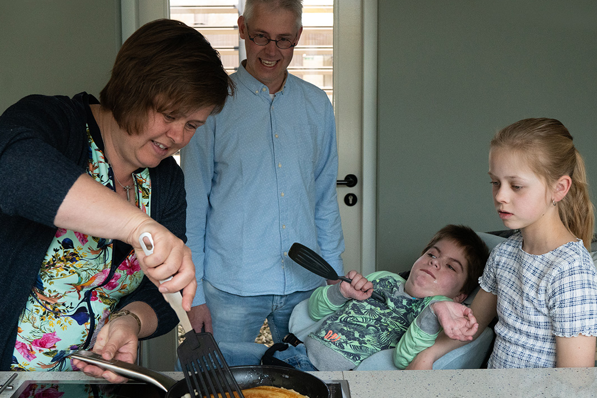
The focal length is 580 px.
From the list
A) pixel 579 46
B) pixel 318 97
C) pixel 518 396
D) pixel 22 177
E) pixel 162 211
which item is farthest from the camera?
pixel 579 46

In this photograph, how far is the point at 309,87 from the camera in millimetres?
2020

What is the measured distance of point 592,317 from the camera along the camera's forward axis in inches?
49.4

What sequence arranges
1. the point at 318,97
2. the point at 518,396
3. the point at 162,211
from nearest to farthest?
1. the point at 518,396
2. the point at 162,211
3. the point at 318,97

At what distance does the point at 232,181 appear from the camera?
1888 mm

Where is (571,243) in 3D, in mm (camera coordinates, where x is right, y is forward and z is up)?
(649, 1356, -105)

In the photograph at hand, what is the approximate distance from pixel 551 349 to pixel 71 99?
119 cm

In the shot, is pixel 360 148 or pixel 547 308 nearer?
pixel 547 308

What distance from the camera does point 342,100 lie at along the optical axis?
263cm

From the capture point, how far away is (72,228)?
794 mm

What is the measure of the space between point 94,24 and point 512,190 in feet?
6.00

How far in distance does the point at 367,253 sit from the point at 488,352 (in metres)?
1.12

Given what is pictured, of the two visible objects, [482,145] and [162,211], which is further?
[482,145]

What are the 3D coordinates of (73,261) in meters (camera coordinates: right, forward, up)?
(-0.42, 1.09, -0.12)

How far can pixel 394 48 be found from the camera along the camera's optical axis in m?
2.51

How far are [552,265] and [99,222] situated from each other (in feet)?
3.37

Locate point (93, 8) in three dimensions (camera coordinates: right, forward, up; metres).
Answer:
(-0.84, 2.39, 0.78)

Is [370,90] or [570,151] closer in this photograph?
[570,151]

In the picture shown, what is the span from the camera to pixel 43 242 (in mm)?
1029

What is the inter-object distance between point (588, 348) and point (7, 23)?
234cm

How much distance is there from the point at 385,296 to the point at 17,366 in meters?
1.09

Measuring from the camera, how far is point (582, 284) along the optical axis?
4.22 feet

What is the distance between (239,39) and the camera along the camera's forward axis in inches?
104
